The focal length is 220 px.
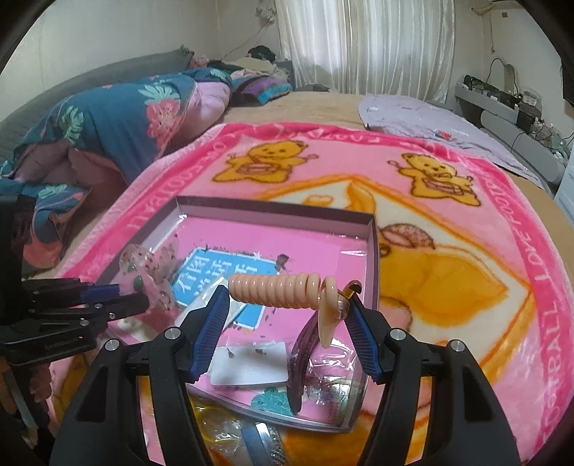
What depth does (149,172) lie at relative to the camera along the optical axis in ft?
1.438

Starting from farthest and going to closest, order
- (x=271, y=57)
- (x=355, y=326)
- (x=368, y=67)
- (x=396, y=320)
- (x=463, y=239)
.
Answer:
(x=271, y=57), (x=368, y=67), (x=463, y=239), (x=396, y=320), (x=355, y=326)

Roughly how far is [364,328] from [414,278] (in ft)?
0.577

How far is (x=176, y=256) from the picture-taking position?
8.97 inches

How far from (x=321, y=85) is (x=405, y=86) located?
98.7 centimetres

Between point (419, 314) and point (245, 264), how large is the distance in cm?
19.9

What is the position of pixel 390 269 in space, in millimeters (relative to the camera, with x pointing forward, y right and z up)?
(230, 121, -39)

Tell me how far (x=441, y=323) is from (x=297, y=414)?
0.533 feet

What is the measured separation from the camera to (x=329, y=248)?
25.9 centimetres

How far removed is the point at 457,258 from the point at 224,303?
0.282m

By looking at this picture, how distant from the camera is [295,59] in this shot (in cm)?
190.4

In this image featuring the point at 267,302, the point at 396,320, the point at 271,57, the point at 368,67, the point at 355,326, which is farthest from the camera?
the point at 271,57

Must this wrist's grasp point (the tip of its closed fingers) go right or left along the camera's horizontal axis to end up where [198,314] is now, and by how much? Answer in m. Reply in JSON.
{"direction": "left", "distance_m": 0.039}

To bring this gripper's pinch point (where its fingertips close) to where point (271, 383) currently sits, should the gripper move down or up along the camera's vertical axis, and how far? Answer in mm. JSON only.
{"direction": "down", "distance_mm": 75}

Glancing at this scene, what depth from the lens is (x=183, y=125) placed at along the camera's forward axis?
55.4 cm

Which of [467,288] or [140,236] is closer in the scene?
[467,288]

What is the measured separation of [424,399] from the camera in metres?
0.120

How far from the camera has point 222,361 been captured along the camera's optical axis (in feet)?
0.524

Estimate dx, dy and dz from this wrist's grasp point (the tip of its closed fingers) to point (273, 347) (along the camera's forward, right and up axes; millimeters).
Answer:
(39, -10, -57)

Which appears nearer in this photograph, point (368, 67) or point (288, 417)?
point (288, 417)

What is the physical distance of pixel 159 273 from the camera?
21.8 cm

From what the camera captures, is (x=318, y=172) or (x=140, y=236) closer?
(x=140, y=236)

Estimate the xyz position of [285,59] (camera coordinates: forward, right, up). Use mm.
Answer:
(1921, 14, 2018)

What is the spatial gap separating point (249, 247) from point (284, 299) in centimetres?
17.5

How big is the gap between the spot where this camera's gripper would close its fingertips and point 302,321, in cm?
7.8

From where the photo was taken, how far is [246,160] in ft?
1.541

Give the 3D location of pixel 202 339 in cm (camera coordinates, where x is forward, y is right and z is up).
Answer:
(7.4, -3.2, -4.0)
